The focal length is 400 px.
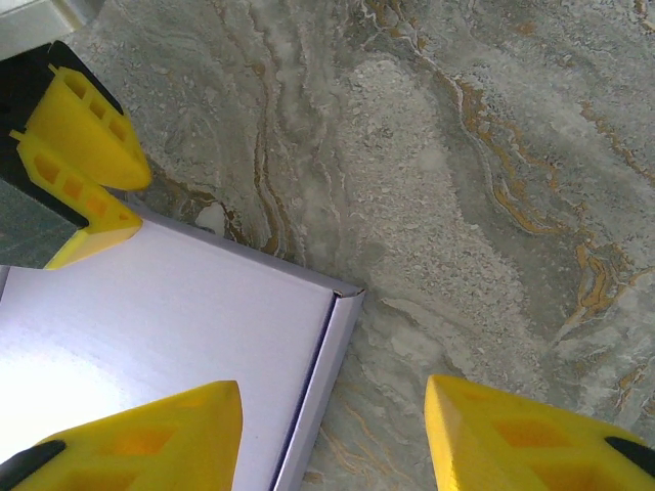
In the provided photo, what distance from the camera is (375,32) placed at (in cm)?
21.1

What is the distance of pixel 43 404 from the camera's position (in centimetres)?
21.1

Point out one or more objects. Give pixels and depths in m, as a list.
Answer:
- box [155,318]: 0.192 m

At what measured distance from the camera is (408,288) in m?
0.20

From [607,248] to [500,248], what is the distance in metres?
0.04

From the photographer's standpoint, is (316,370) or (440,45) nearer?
(316,370)

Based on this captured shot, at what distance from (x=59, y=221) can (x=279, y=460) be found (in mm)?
133

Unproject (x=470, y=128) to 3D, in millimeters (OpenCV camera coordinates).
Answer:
(69, -57, 194)

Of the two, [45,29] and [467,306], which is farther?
[467,306]

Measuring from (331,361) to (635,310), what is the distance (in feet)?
0.43

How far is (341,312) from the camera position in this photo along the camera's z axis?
17.4cm

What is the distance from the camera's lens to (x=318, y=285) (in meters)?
0.17

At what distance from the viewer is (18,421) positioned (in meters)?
0.21

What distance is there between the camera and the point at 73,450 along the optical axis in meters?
0.06

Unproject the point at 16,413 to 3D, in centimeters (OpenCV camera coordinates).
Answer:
(-17.1, 9.2, 21.6)

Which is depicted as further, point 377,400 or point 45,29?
point 377,400

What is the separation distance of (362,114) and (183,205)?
119mm

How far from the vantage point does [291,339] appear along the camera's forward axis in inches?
6.88
